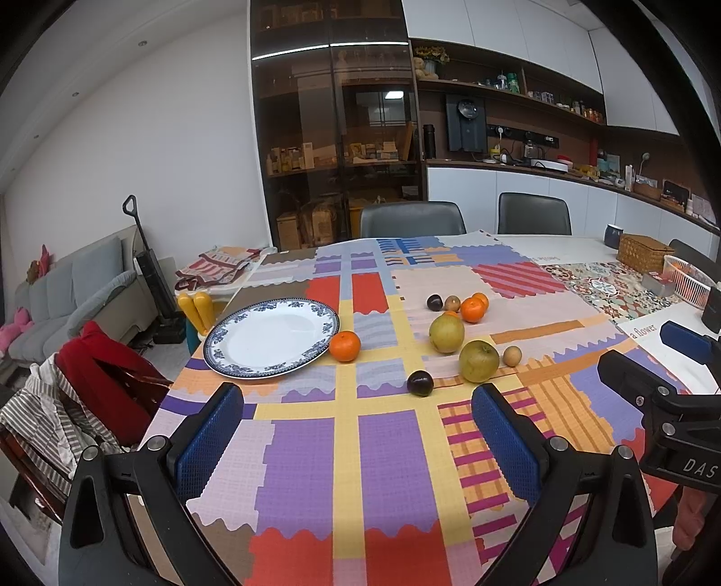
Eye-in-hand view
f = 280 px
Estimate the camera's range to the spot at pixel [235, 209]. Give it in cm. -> 161.2 centimetres.
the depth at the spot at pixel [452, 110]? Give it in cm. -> 131.2 centimetres.
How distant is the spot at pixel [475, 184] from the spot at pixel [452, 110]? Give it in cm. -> 59.1 centimetres.
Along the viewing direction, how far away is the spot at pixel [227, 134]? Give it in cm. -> 136.8 centimetres.
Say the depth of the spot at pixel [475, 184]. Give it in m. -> 1.219 metres.
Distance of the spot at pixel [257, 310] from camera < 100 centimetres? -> Yes.
